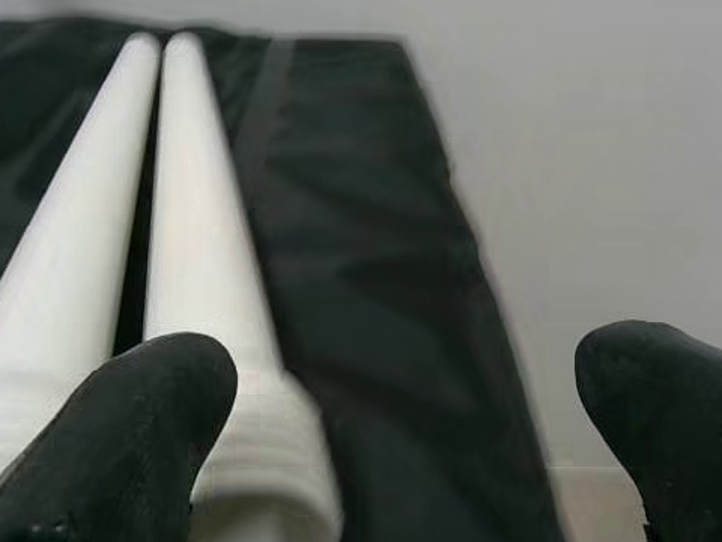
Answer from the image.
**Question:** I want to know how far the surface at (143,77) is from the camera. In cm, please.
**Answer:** Around 33.7 cm.

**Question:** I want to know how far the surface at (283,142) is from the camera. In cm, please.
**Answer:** Around 33.4 cm.

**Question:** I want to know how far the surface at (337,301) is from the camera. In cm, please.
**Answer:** Around 21.1 cm.

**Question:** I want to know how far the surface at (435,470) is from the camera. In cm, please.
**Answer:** Around 15.3 cm.

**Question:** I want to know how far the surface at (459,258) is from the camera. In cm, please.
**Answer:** Around 24.4 cm.

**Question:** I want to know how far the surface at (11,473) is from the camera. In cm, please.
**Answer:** Around 6.2 cm.

